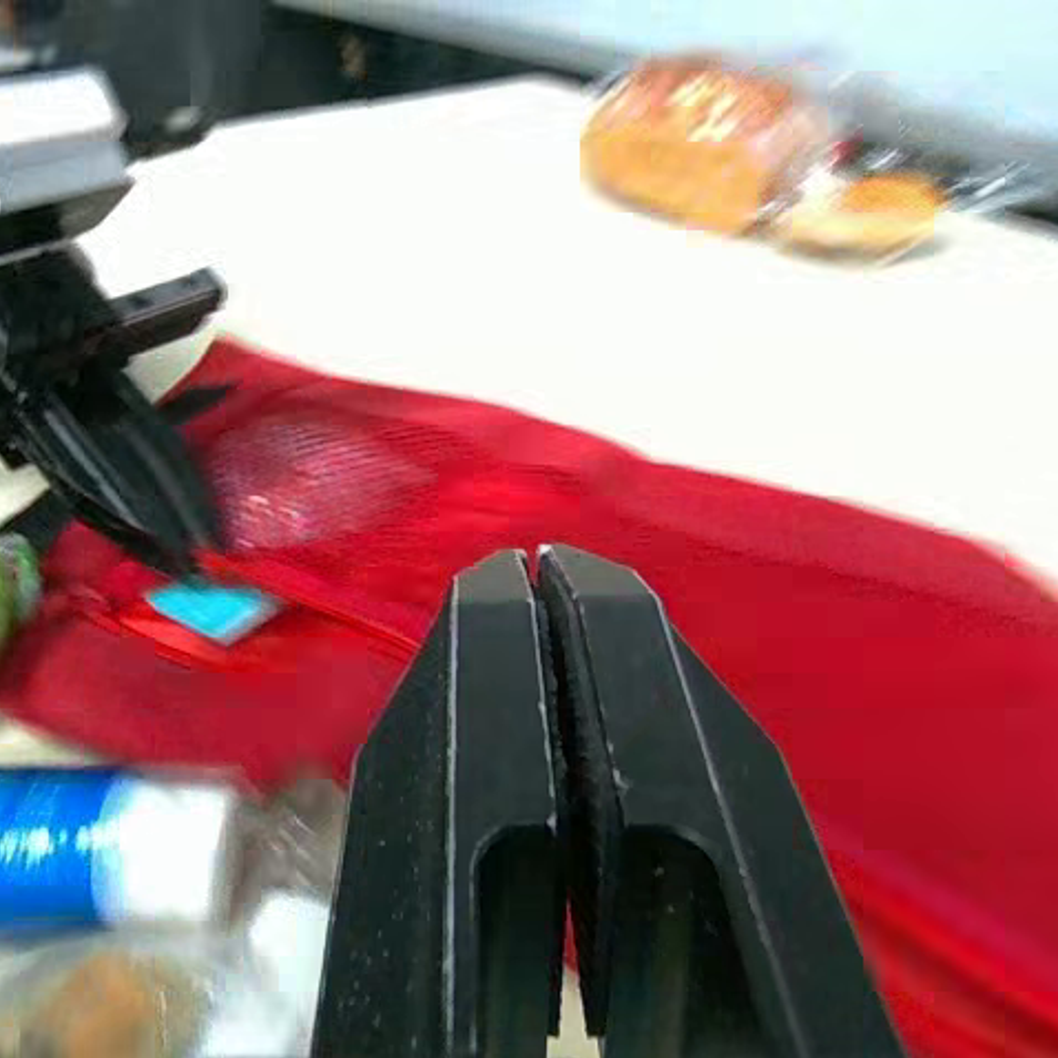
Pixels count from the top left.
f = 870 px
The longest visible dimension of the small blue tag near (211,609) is 0.03 meters.
